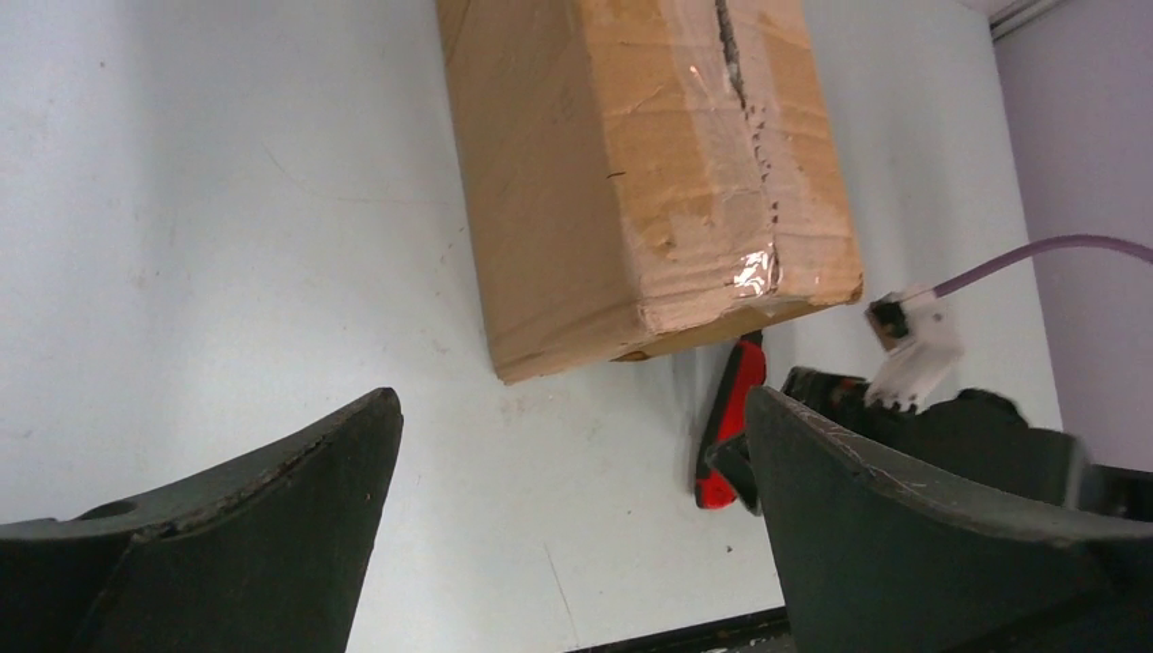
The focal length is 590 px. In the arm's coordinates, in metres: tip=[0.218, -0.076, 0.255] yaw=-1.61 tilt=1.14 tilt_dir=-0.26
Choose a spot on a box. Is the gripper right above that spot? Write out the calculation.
Box: at (662, 223)
Where the gripper would land: (408, 429)
Error right in the picture: about 0.061 m
Error up in the picture: about 0.073 m
Picture right, in the arm's axes = (cos(yaw), sin(yaw)) = (cos(-1.61), sin(-1.61)) = (-0.039, -0.999)
Picture up, in the arm's axes = (-sin(yaw), cos(yaw)) = (0.999, -0.039)
Move = error right * picture right + error up * picture up = 0.061 * (-0.039, -0.999) + 0.073 * (0.999, -0.039) = (0.071, -0.064) m
Target = tip + move = (0.218, -0.076) + (0.071, -0.064) = (0.289, -0.140) m
Length of the move = sqrt(0.071^2 + (-0.064)^2) = 0.096 m
Lined up (within 0.02 m)? 0.096 >= 0.02, so no
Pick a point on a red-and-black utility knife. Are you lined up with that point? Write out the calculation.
Red-and-black utility knife: at (747, 370)
Where the gripper would land: (408, 429)
Error right in the picture: about 0.268 m
Error up in the picture: about 0.049 m
Picture right, in the arm's axes = (cos(yaw), sin(yaw)) = (cos(-1.61), sin(-1.61)) = (-0.039, -0.999)
Picture up, in the arm's axes = (-sin(yaw), cos(yaw)) = (0.999, -0.039)
Move = error right * picture right + error up * picture up = 0.268 * (-0.039, -0.999) + 0.049 * (0.999, -0.039) = (0.038, -0.270) m
Target = tip + move = (0.218, -0.076) + (0.038, -0.270) = (0.256, -0.346) m
Length of the move = sqrt(0.038^2 + (-0.270)^2) = 0.273 m
Lined up (within 0.02 m)? 0.273 >= 0.02, so no
